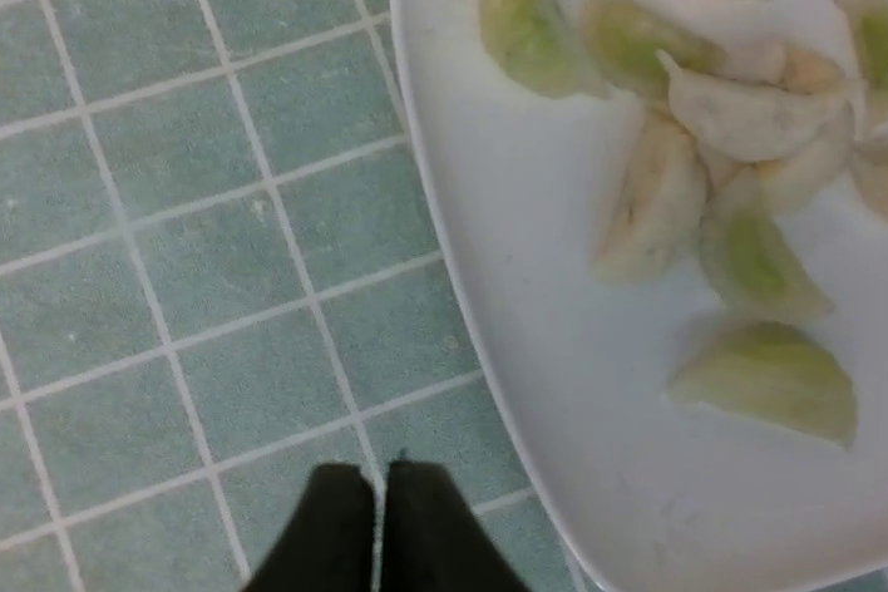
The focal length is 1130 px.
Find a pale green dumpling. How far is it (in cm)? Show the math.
Position in the image: (528, 35)
Edge pixels: (484, 47), (561, 13)
Size in pixels = √((561 - 484)² + (47 - 13)²) = 84 px
True size ≈ 2.6 cm
Distance = focal length × true size / size in pixels = 1130 × 2.6 / 84 = 35.0 cm
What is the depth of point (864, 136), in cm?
37.4
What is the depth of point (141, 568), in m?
0.338
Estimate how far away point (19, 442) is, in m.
0.340
